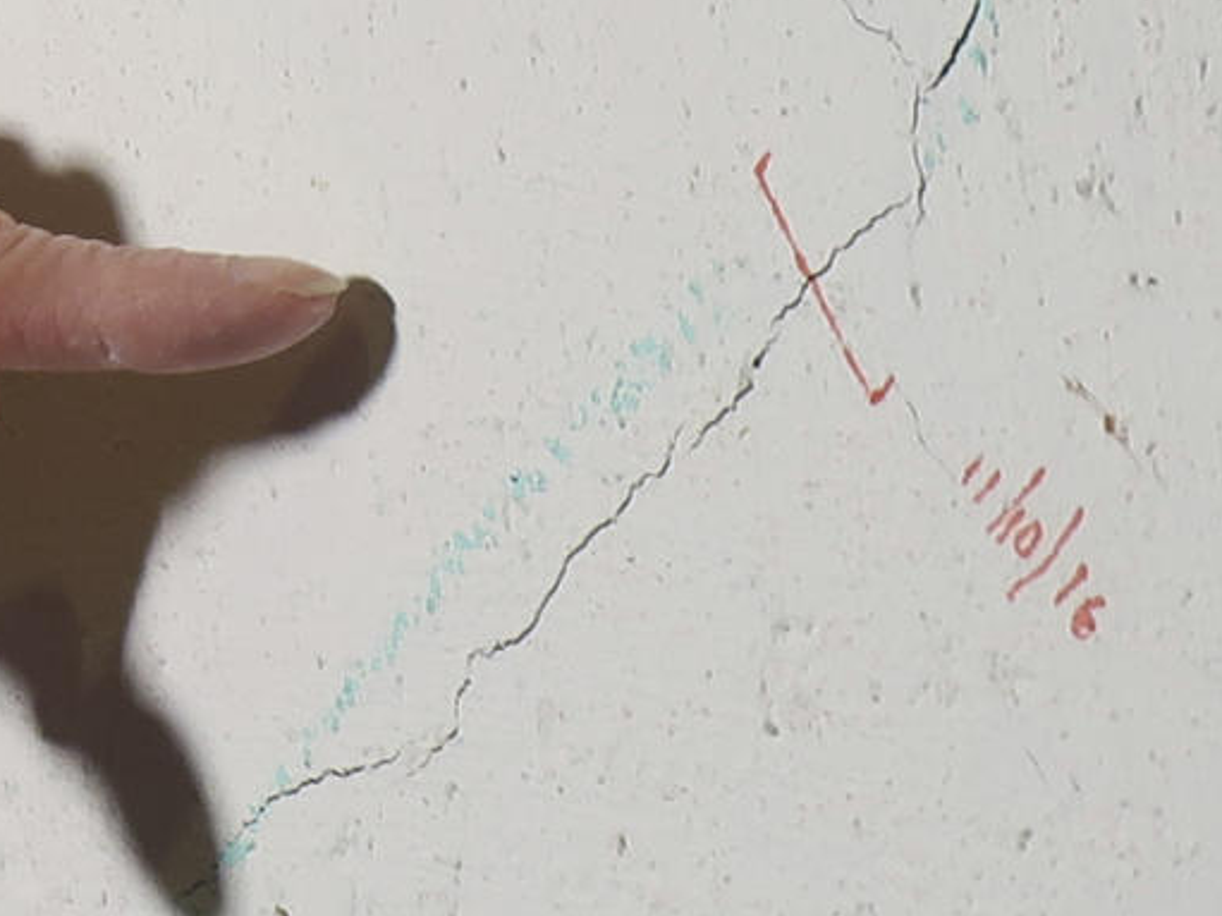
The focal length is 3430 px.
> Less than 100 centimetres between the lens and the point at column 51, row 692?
Yes.
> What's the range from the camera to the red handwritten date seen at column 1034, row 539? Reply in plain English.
Roughly 50.2 centimetres.
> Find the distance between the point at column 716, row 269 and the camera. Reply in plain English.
Looks like 52.8 centimetres.
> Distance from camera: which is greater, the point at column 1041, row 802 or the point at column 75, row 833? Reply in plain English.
The farther one is the point at column 75, row 833.
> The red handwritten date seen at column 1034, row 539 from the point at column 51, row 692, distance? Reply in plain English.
19.6 centimetres or so.
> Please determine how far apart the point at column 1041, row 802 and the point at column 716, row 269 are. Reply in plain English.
roughly 9.4 centimetres
